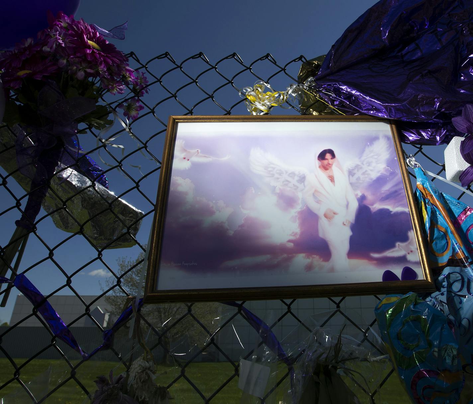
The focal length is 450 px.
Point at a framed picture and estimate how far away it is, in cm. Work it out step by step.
Pixel: (282, 209)
Opposite edges: (154, 214), (415, 209)
Size in the image = sqrt((415 - 154)^2 + (214 - 209)^2) = 261 px
Real size ≈ 44.4 cm
Depth = focal length * real size / size in the image = 450 * 44.4 / 261 = 76.6 cm
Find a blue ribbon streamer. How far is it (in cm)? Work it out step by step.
Pixel: (113, 31)
Opposite edges: (90, 25), (127, 29)
Size in the image = sqrt((127 - 90)^2 + (29 - 25)^2) = 37 px
Real size ≈ 7.7 cm
Depth = focal length * real size / size in the image = 450 * 7.7 / 37 = 93.6 cm
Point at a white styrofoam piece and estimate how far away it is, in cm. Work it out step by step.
Pixel: (454, 160)
Opposite edges: (453, 181), (455, 136)
Size in the image = sqrt((455 - 453)^2 + (181 - 136)^2) = 45 px
Real size ≈ 8.2 cm
Depth = focal length * real size / size in the image = 450 * 8.2 / 45 = 82.0 cm
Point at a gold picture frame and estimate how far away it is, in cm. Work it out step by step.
Pixel: (263, 290)
Opposite edges: (154, 221), (417, 212)
Size in the image = sqrt((417 - 154)^2 + (221 - 212)^2) = 263 px
Real size ≈ 42.3 cm
Depth = focal length * real size / size in the image = 450 * 42.3 / 263 = 72.4 cm
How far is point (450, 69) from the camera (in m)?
0.827
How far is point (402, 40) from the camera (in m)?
0.865
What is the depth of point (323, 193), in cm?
78.8
